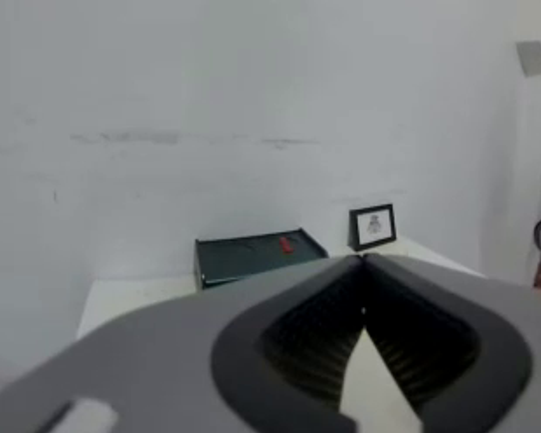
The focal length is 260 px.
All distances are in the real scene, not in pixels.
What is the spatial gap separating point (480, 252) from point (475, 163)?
49.7 centimetres

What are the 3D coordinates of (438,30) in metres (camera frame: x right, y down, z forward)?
(0.518, -0.576, 0.573)

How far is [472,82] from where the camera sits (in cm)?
69.6

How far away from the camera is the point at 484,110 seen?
768 mm

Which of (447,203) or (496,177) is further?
(496,177)

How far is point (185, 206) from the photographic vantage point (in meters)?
0.535

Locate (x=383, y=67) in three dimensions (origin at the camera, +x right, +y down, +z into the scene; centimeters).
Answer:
(28.1, -38.1, 56.0)

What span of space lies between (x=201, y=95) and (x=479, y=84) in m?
1.000

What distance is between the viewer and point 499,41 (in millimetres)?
690

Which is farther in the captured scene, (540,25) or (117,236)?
(540,25)

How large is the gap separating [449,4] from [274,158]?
32.06 inches

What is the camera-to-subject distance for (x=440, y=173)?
764 millimetres

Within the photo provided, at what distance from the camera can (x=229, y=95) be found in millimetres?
484

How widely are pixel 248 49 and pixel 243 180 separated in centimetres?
26.5

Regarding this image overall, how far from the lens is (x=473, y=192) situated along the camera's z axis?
0.887m

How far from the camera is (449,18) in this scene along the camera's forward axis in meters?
0.570

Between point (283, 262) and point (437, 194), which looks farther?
point (437, 194)

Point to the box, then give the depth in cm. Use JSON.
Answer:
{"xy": [259, 254], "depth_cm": 54.9}
